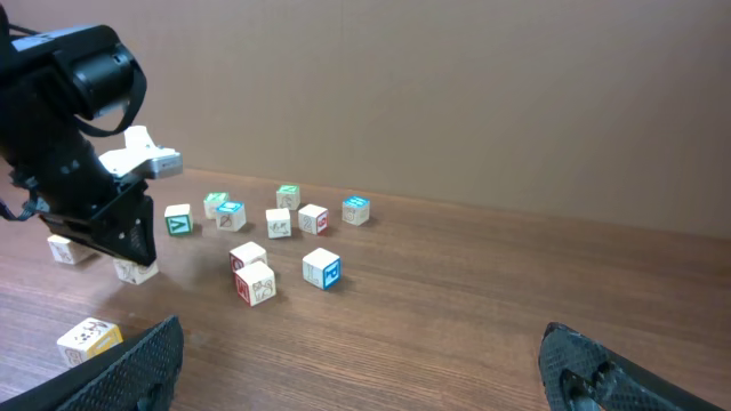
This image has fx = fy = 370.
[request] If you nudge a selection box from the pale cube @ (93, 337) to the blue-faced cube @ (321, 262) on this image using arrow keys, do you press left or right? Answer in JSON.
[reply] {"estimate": "right"}
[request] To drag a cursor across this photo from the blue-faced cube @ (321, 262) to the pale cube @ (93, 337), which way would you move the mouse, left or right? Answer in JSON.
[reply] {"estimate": "left"}
